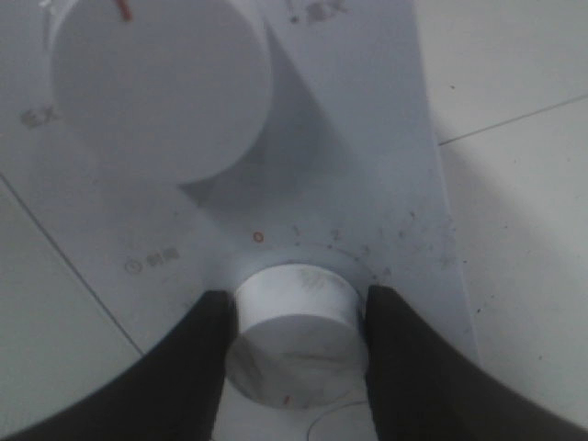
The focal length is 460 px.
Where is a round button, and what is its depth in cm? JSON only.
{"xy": [162, 83], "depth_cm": 8.1}
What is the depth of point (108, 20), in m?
0.075
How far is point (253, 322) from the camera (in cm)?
10.7
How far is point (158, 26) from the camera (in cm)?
7.7
